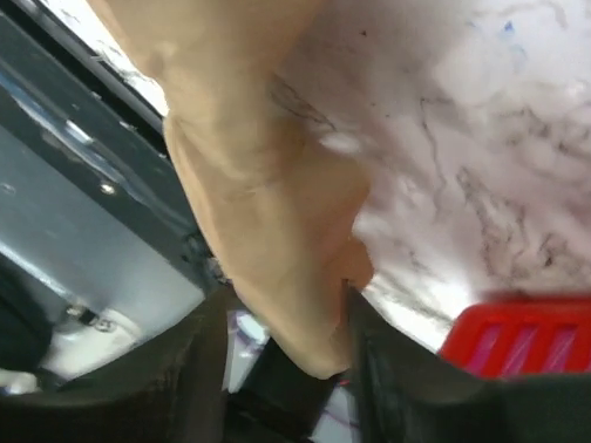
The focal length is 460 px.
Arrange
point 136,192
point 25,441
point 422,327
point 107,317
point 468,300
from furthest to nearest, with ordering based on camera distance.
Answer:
point 107,317 → point 136,192 → point 422,327 → point 468,300 → point 25,441

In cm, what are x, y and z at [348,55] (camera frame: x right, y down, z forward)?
(1.8, -5.6, 15.6)

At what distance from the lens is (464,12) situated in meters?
0.127

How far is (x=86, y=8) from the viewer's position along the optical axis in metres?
0.204

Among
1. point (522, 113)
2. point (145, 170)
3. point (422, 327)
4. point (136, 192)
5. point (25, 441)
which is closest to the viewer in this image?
point (25, 441)

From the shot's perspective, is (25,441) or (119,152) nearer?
(25,441)

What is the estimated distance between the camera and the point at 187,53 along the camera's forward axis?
0.403 feet

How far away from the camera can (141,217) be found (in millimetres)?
341

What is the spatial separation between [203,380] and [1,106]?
12.03 inches

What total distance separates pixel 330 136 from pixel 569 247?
10.1 centimetres

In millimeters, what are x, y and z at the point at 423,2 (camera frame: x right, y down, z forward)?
(36, -62, 131)

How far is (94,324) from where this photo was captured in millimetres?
649

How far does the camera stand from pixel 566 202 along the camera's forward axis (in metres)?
0.155

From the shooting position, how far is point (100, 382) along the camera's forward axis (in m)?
0.073

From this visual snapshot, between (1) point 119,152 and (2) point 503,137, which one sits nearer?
(2) point 503,137

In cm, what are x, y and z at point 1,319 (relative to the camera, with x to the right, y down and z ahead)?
(-43.8, 14.6, 68.5)

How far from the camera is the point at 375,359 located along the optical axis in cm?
8.6

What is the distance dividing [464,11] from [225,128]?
74 millimetres

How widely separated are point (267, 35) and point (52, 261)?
550 mm

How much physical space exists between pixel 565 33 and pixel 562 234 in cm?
7.8

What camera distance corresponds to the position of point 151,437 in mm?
64

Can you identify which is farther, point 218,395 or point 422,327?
point 422,327

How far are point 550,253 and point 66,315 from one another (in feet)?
2.307
